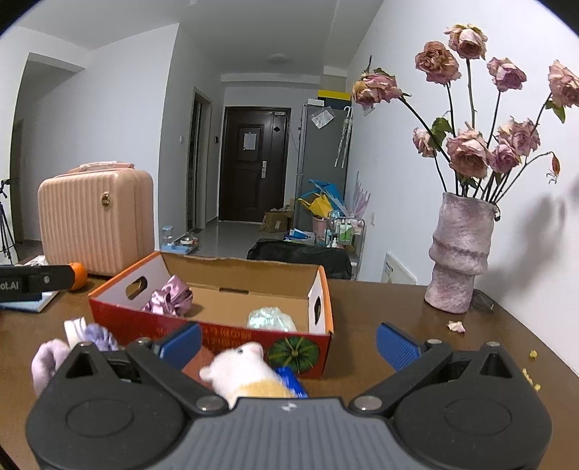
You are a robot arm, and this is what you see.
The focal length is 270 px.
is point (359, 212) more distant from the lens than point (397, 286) yes
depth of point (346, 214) 7.6 ft
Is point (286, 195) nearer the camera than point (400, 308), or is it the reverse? point (400, 308)
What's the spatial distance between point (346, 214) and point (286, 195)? 8.4 ft
